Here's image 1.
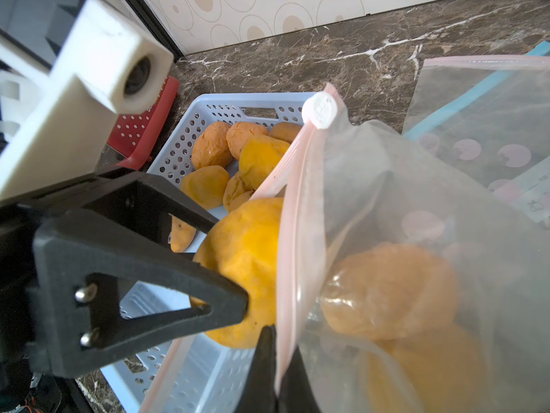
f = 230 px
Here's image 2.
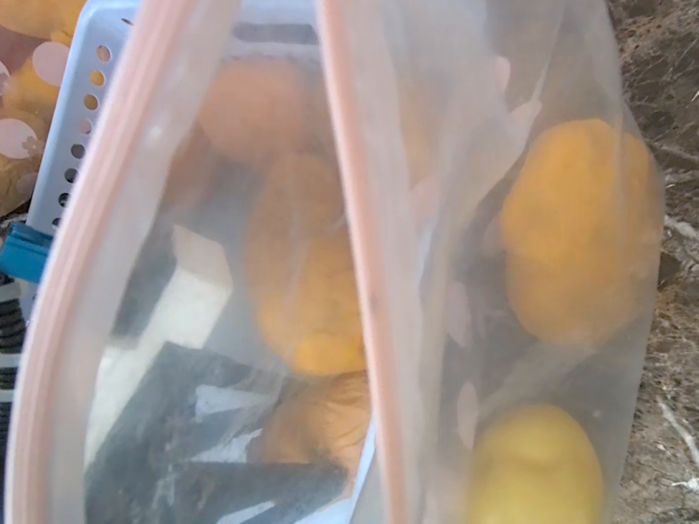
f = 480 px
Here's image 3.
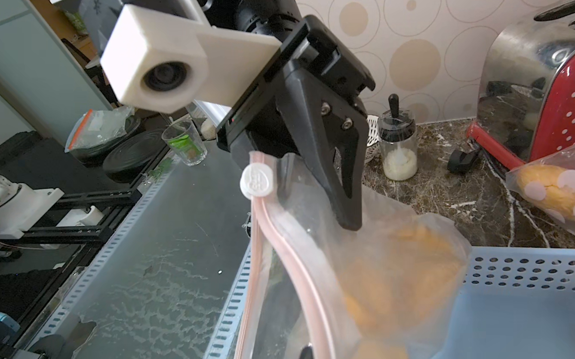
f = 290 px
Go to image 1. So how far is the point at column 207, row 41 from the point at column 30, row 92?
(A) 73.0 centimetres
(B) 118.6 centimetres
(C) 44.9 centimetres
(A)
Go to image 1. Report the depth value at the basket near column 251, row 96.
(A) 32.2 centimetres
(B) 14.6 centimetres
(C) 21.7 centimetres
(A)
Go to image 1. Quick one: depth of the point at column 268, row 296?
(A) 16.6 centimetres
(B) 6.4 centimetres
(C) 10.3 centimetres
(C)
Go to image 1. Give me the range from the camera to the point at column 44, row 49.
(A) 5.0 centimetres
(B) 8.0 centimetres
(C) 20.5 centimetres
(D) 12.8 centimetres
(B)
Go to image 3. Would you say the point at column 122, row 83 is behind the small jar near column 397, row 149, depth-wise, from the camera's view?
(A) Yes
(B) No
(B)
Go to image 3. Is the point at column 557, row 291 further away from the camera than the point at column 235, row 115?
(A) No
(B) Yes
(B)
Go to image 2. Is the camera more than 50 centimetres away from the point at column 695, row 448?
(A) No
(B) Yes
(A)
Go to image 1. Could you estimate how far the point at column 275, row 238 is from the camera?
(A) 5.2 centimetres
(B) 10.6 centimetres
(B)
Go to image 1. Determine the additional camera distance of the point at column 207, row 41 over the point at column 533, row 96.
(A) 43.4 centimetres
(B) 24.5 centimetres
(A)
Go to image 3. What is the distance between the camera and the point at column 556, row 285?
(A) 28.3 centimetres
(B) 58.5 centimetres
(A)
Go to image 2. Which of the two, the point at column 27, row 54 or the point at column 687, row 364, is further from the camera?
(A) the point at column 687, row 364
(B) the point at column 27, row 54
(B)
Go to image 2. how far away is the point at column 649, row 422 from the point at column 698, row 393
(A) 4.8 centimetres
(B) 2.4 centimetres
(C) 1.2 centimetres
(B)
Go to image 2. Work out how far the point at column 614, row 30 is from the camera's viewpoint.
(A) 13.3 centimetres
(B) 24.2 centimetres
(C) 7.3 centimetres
(B)
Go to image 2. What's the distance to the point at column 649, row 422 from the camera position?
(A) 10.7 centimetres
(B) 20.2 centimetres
(B)
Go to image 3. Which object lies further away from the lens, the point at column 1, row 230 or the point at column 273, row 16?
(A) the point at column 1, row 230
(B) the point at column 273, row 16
(A)
